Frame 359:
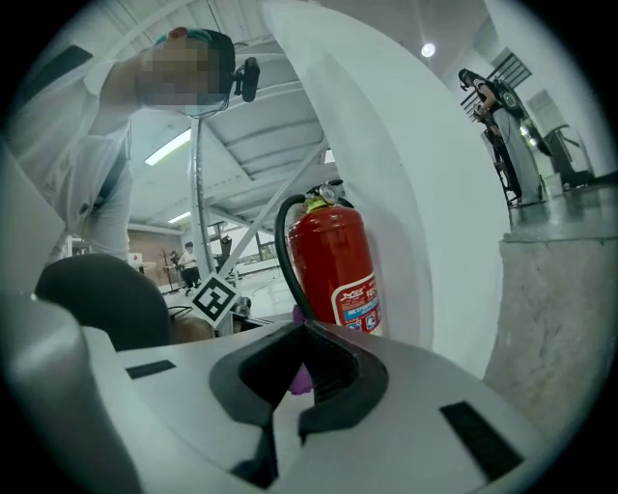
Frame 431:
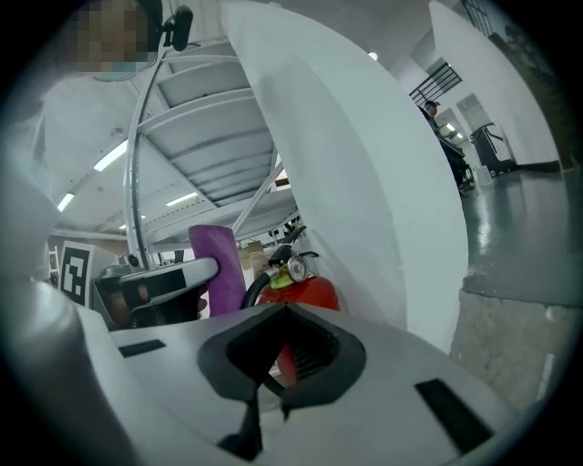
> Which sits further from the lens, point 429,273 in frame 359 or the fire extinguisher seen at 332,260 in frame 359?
The fire extinguisher seen at 332,260 in frame 359 is more distant.
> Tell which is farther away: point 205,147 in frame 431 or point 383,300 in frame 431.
Point 205,147 in frame 431, it's more distant.
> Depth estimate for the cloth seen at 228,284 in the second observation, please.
About 142mm from the camera.
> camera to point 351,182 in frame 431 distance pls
Around 125mm.
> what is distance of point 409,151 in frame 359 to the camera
Depth: 125mm.
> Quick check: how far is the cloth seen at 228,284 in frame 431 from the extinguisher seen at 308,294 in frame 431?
Straight line: 94mm.
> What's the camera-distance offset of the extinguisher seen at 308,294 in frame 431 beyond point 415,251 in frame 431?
58mm, approximately.
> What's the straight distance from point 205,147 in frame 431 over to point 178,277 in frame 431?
roughly 711mm
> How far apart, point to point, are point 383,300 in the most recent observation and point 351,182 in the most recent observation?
Estimated: 133mm.
